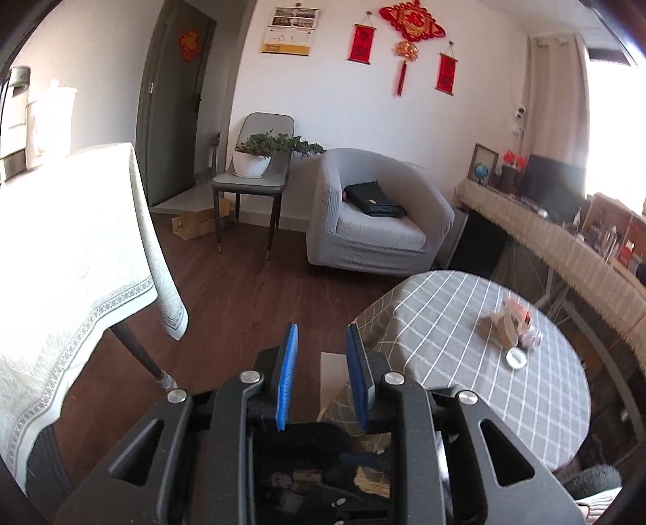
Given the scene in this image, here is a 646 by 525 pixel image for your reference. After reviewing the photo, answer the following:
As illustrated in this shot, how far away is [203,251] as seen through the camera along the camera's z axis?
135.9 centimetres

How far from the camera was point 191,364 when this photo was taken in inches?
29.11

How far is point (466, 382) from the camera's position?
10.16 inches

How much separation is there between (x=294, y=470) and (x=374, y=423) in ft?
2.148

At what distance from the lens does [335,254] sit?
1.204 meters

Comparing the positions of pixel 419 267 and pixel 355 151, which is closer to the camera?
pixel 419 267

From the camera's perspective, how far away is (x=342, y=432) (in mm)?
392

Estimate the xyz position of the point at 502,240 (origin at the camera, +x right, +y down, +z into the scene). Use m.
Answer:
(1.344, -0.202, 1.483)

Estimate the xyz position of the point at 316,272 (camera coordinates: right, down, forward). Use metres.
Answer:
(-0.025, 0.026, 1.373)

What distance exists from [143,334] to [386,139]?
5.755ft

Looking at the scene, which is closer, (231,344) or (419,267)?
(231,344)

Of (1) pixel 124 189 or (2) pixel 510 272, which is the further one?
(2) pixel 510 272

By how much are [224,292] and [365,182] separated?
3.518 ft

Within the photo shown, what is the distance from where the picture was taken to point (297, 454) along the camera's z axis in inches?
19.04

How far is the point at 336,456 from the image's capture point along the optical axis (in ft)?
1.404

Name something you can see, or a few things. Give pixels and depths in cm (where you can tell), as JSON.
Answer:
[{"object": "potted plant", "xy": [254, 162], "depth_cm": 122.4}, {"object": "long sideboard", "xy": [565, 242]}, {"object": "grey armchair", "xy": [377, 232], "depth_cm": 114.2}, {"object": "grey checked cloth", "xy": [464, 347], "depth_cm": 31.4}, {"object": "small white lid", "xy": [516, 358], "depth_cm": 29.9}, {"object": "white cloth", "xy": [69, 259]}]

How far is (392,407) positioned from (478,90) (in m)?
2.092

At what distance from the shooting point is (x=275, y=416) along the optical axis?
6.4cm
